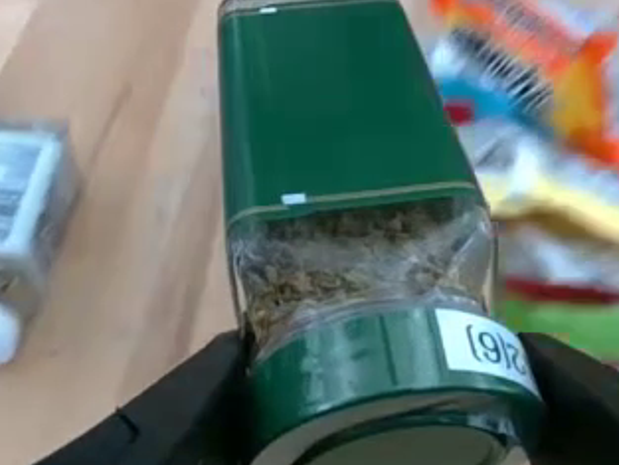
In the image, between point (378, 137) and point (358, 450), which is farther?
point (378, 137)

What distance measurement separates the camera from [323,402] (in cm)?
7.9

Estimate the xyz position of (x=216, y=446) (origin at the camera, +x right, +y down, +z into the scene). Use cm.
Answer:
(-1.1, 2.6, 7.8)

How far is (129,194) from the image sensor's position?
1.096 ft

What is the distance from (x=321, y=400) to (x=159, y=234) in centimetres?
25.8

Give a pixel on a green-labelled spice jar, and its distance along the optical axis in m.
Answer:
(353, 186), 0.101 m

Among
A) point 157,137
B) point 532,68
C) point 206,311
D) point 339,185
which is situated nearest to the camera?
point 339,185

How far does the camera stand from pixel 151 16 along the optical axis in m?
0.41

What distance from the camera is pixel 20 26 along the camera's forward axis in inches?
15.14

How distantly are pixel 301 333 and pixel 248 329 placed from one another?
12 millimetres

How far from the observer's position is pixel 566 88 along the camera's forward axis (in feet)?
0.88

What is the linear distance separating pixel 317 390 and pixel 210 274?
242mm

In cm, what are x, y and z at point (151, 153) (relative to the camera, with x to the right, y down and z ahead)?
(-8.6, -4.3, 35.0)

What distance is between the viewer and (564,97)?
265mm

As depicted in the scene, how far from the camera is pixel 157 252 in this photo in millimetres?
319

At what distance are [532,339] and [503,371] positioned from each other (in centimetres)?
2.1

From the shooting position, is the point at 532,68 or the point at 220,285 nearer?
the point at 532,68

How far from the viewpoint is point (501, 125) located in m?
0.26
